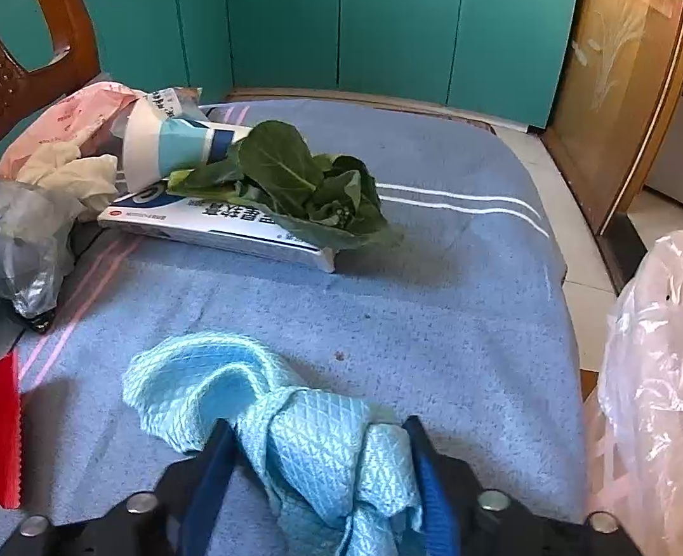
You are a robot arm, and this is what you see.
- Determine the distance from the spot at pixel (109, 422) to the crumpled light blue cloth at pixel (319, 456). A rough figure will do.
- roughly 9 centimetres
- What is the depth value of the crumpled light blue cloth at pixel (319, 456)? A rough figure will do.
- roughly 9 centimetres
- Which is closer to the camera if you compare the spot at pixel (216, 305) and the spot at pixel (257, 478)?
- the spot at pixel (257, 478)
- what is distance of the spot at pixel (312, 472) to the camera
A rough figure will do.
- roughly 9 centimetres
- Give me the depth of the spot at pixel (344, 472). A rough figure will do.
- roughly 9 centimetres
- Is the spot at pixel (109, 422) less than 8.8 centimetres from the camera?
- no
- Compare the depth of the spot at pixel (545, 347) and the spot at pixel (381, 87). Which is farther?
- the spot at pixel (381, 87)
- Say how far the spot at pixel (381, 87) is from the spot at pixel (216, 305). A rough figure will do.
- roughly 147 centimetres
